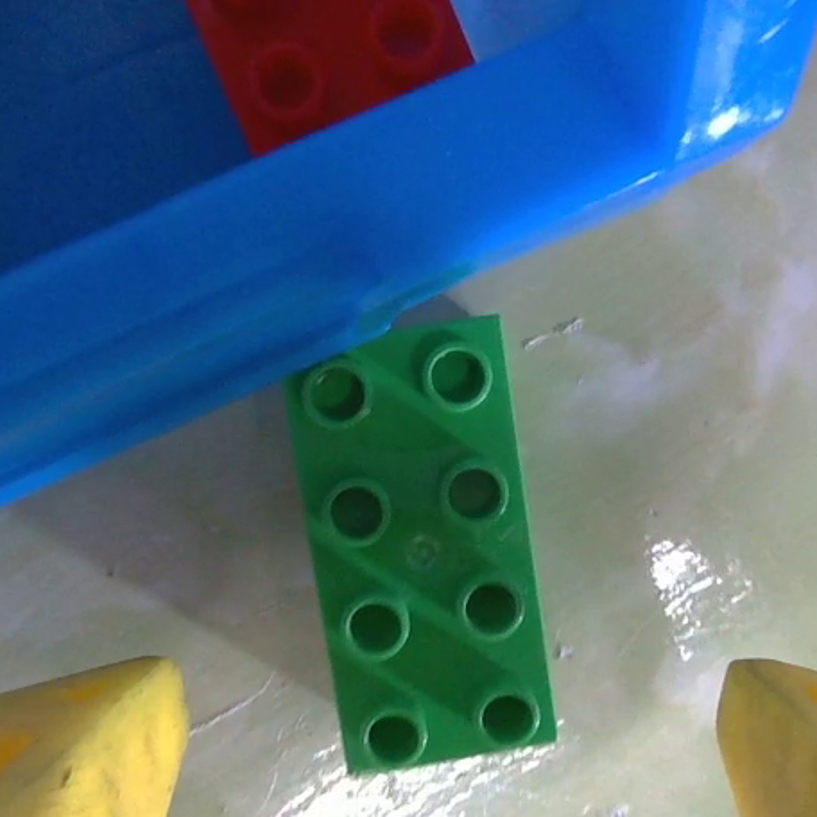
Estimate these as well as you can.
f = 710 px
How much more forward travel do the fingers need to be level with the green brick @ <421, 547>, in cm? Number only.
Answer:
0.8
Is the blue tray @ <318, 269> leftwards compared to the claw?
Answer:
Yes.
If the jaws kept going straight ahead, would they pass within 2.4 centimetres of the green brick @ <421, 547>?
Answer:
Yes.
